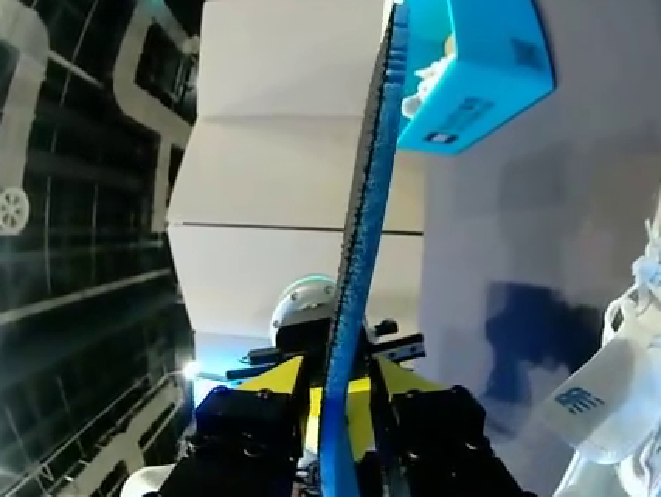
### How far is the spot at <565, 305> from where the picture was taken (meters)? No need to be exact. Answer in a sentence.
The spot at <565, 305> sits 0.30 m from the camera.

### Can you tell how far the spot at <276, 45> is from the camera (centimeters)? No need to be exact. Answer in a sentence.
In camera coordinates, the spot at <276, 45> has a depth of 164 cm.

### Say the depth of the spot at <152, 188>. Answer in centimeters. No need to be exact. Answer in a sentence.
From the lens, the spot at <152, 188> is about 586 cm away.

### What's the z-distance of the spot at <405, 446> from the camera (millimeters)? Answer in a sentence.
From the lens, the spot at <405, 446> is about 70 mm away.

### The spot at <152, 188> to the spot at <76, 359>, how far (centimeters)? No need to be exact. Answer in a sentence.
The direct distance between the spot at <152, 188> and the spot at <76, 359> works out to 366 cm.

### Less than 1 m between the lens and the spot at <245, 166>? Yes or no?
no

